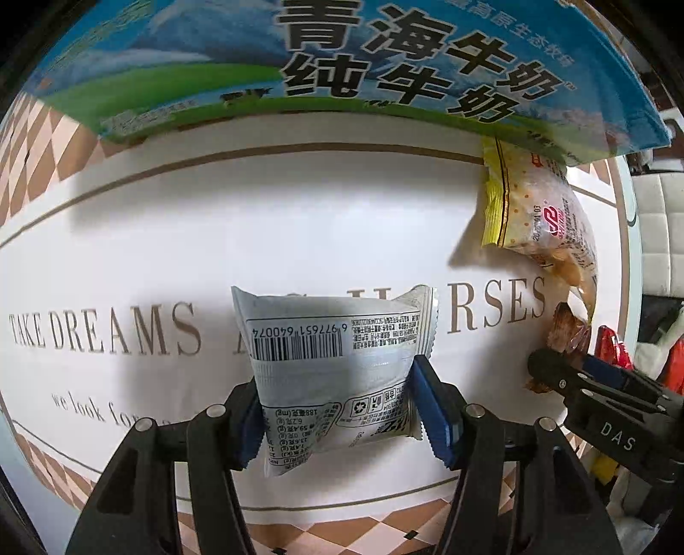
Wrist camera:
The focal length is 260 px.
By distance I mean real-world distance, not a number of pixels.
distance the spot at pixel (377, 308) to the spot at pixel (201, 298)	9.1 cm
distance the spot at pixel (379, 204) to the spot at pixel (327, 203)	2.7 cm
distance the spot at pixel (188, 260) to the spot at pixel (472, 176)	17.0 cm
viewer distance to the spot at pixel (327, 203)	12.7 cm
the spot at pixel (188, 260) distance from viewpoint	11.9 cm
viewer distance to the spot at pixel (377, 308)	9.3 cm
